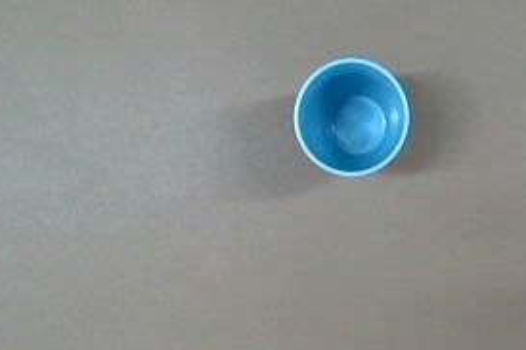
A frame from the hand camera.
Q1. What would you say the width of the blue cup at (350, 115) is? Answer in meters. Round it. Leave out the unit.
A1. 0.08

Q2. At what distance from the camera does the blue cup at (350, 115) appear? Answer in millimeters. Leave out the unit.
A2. 586

